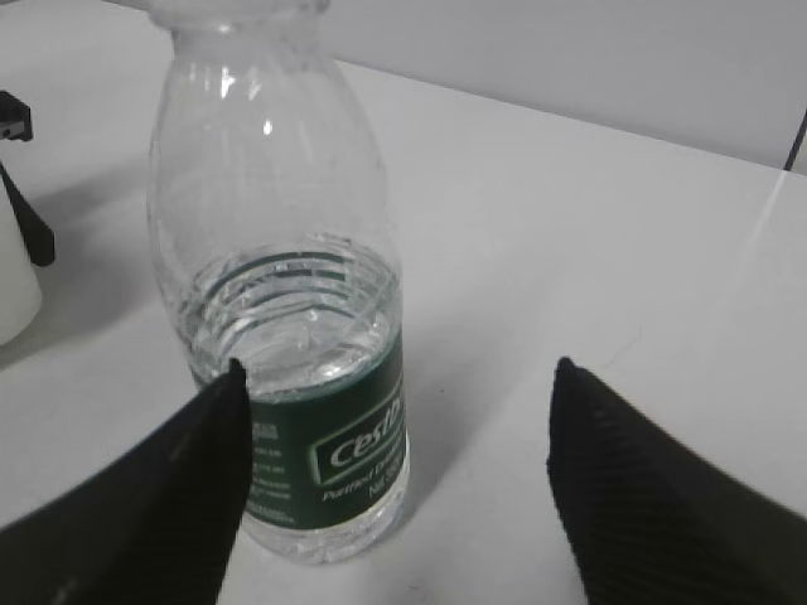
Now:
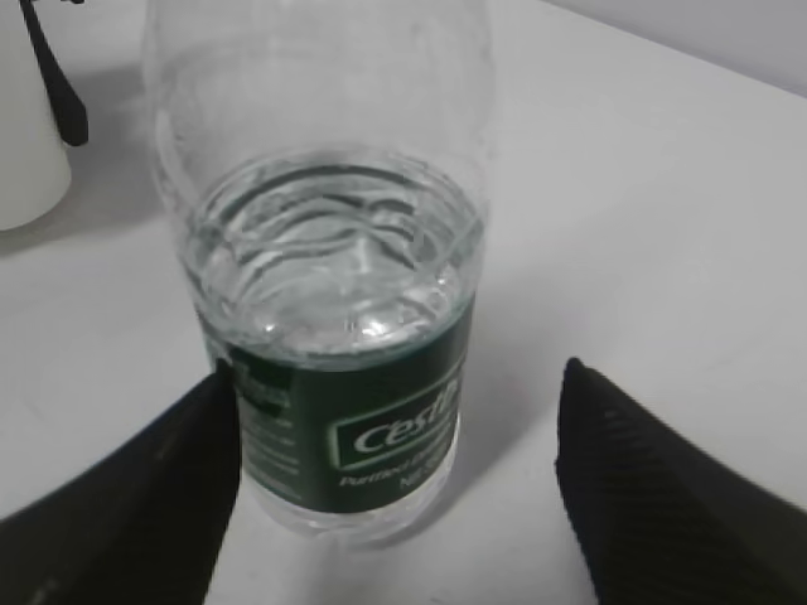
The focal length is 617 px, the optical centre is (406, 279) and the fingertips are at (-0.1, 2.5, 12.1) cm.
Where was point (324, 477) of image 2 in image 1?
[310, 494]
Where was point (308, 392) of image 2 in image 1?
[289, 421]
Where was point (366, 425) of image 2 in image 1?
[337, 442]
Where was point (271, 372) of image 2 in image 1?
[259, 411]
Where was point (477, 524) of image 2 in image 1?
[437, 525]
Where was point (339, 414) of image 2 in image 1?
[316, 436]
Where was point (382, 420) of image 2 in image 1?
[348, 436]
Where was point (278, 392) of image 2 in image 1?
[268, 427]
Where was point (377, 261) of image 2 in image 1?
[325, 316]
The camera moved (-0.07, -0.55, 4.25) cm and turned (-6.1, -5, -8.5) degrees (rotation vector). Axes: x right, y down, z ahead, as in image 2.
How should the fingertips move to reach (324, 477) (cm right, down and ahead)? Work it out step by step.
In image 1: (310, 494)
Lens distortion: small
Without the rotation = (310, 494) rotated by (6.1, 5, 8.5) degrees = (342, 409)
Disparity in y = 409 − 477 = -68 px
Pixels from centre = 409 − 279 = 130 px
Depth = (focal length × move down − pixels from centre × move ahead) / disparity = (617 × (-0.55) − 130 × 4.25) / (-68) = (-339.35 − 552.5) / (-68) = -891.85 / (-68) = 13.1 cm
Right of the camera = (x − centre x) × depth / focal length = (324 − 406) × 13.1 / 617 = -1.7 cm
Down from the camera = (y − centre y) × depth / focal length = (477 − 279) × 13.1 / 617 = 4.2 cm
Offset = (right, down, depth) − fingertips = (-1.7, 4.2, 13.1) − (-0.1, 2.5, 12.1) = (-1.6, 1.7, 1.0) cm
Would closing now pinch that exact spot? no
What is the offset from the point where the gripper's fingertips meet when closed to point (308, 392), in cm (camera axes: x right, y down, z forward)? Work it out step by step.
In image 1: (289, 421)
Lens distortion: small
Without the rotation = (289, 421) rotated by (6.1, 5, 8.5) degrees = (331, 338)
Disparity in y = 338 − 392 = -54 px
Pixels from centre = 338 − 279 = 59 px
Depth = (focal length × move down − pixels from centre × move ahead) / disparity = (617 × (-0.55) − 59 × 4.25) / (-54) = (-339.35 − 250.75) / (-54) = -590.1 / (-54) = 10.9 cm
Right of the camera = (x − centre x) × depth / focal length = (308 − 406) × 10.9 / 617 = -1.7 cm
Down from the camera = (y − centre y) × depth / focal length = (392 − 279) × 10.9 / 617 = 2.0 cm
Offset = (right, down, depth) − fingertips = (-1.7, 2.0, 10.9) − (-0.1, 2.5, 12.1) = (-1.6, -0.5, -1.2) cm
Would closing now pinch that exact spot? yes
